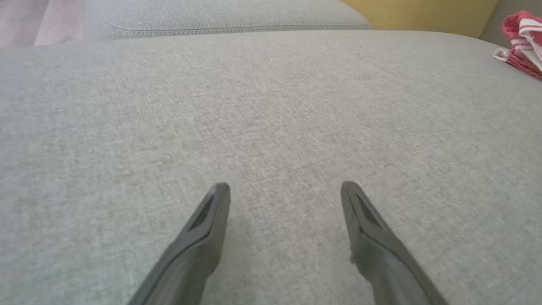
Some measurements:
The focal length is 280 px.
From the camera, the surface at (418, 92) is more distant than the surface at (476, 197) by 7.8 cm.
With the surface at (521, 238) set to zero depth, the surface at (133, 15) sits at 32.8 cm.
Of the surface at (525, 39) and the surface at (34, 132), the one with the larger depth is the surface at (525, 39).
